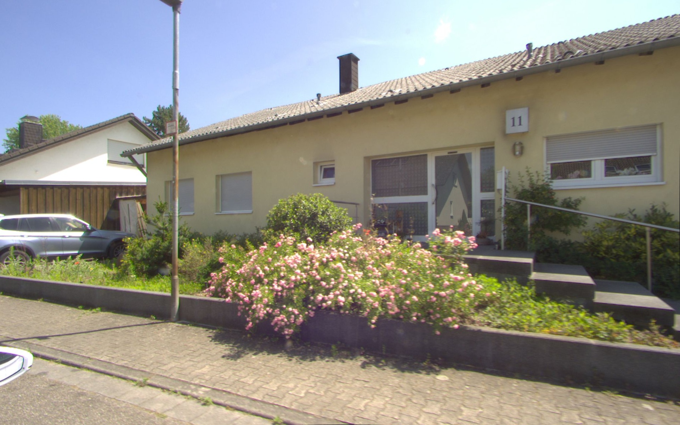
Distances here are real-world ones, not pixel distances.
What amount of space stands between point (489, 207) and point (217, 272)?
18.6ft

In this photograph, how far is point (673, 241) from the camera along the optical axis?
493cm

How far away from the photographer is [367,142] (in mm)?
8426

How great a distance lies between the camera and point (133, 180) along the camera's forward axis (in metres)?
19.0

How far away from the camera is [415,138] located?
7823mm

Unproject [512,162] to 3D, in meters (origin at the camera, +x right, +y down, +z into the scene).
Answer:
(3.37, -1.07, 6.81)

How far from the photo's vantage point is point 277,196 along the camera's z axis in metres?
9.94

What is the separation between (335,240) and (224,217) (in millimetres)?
6677

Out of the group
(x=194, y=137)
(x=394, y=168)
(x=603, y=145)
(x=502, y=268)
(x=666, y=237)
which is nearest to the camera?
(x=502, y=268)

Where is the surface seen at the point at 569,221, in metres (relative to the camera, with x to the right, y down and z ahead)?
(3.88, 0.04, 5.88)

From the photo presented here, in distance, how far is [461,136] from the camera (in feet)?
23.9

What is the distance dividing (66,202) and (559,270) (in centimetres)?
1646

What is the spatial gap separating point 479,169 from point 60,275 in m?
9.40

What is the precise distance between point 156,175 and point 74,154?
702cm

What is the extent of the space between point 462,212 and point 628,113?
3238 mm

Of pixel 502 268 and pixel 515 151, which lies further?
pixel 515 151

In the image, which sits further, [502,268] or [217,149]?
[217,149]

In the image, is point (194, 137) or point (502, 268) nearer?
point (502, 268)

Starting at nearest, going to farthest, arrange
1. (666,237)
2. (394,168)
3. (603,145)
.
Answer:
(666,237) < (603,145) < (394,168)

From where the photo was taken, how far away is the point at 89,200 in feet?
47.2

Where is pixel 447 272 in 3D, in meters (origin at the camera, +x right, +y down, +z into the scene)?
(1.22, 0.58, 3.97)

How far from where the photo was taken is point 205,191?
456 inches

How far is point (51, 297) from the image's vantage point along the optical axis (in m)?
6.81
